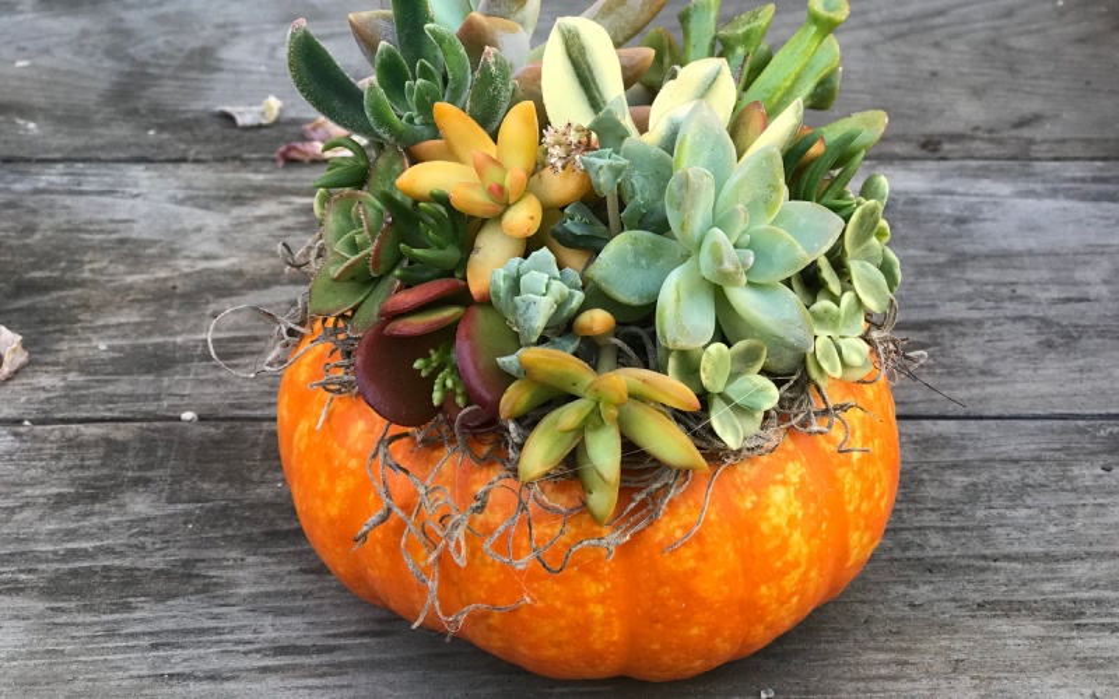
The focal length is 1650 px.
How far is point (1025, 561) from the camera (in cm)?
58.4
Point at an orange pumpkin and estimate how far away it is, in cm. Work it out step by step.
Location: (634, 590)
Edge pixels: (302, 523), (869, 552)
Size in the image = √((869 - 302)² + (552 - 523)²) = 568 px
Physical size ≈ 17.3 cm
Distance from the camera = focal length × physical size / size in the image = 1650 × 17.3 / 568 = 50.3 cm
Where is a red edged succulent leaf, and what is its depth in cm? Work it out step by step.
Location: (484, 354)
Edge pixels: (483, 304), (487, 411)
Size in the image = √((487 - 483)² + (411 - 304)²) = 107 px
Physical size ≈ 3.0 cm
Distance from the camera = focal length × physical size / size in the image = 1650 × 3.0 / 107 = 46.3 cm
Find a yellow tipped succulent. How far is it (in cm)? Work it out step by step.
Location: (597, 422)
Edge pixels: (501, 401), (705, 460)
Size in the image = √((705 - 501)² + (460 - 401)²) = 212 px
Physical size ≈ 5.8 cm
Distance from the camera = focal length × physical size / size in the image = 1650 × 5.8 / 212 = 45.1 cm
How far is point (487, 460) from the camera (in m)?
0.493
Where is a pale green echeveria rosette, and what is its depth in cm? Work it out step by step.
Location: (723, 249)
Edge pixels: (707, 104), (732, 341)
Size in the image = √((732 - 707)² + (341 - 104)²) = 238 px
Physical size ≈ 6.6 cm
Distance from the camera = focal length × physical size / size in the image = 1650 × 6.6 / 238 = 45.8 cm
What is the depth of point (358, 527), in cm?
52.0
